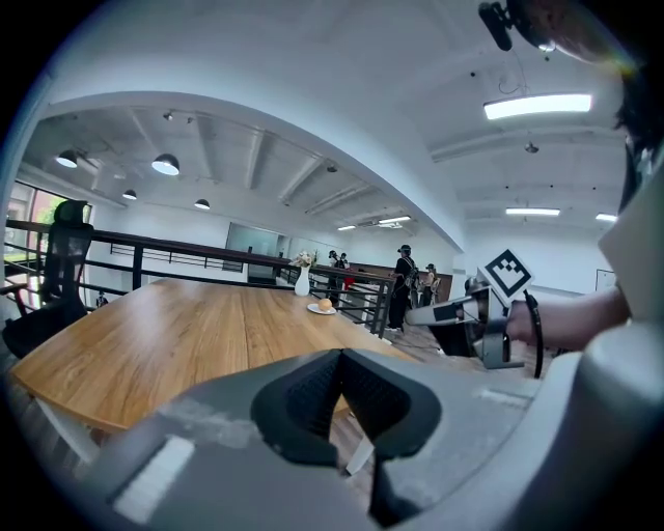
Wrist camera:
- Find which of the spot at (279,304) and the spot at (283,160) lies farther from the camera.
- the spot at (283,160)
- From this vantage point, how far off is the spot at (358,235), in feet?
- 21.4 ft
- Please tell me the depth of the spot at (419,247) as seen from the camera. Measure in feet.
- 16.3 ft
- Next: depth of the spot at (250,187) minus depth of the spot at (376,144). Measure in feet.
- 11.5 ft
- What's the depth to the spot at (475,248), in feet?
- 12.1 ft
